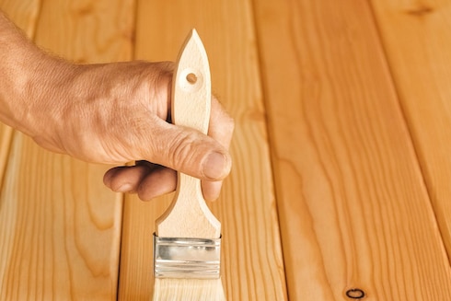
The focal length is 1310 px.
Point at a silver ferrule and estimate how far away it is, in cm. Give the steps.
Location: (186, 258)
Opposite edges: (154, 256), (219, 260)
Size in pixels = sqrt((219 - 154)^2 + (260 - 256)^2) = 65 px
Physical size: about 4.4 cm
Depth = focal length * physical size / size in pixels = 1310 * 4.4 / 65 = 88.7 cm
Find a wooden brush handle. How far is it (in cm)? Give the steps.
Location: (191, 117)
Opposite edges: (188, 237), (193, 30)
Size in pixels = sqrt((193 - 188)^2 + (237 - 30)^2) = 207 px
Physical size: about 13.6 cm
Depth = focal length * physical size / size in pixels = 1310 * 13.6 / 207 = 86.1 cm
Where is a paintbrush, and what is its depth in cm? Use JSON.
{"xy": [189, 229], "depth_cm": 88.1}
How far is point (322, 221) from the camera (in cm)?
99.4
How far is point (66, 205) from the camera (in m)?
1.002
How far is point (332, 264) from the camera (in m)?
0.955
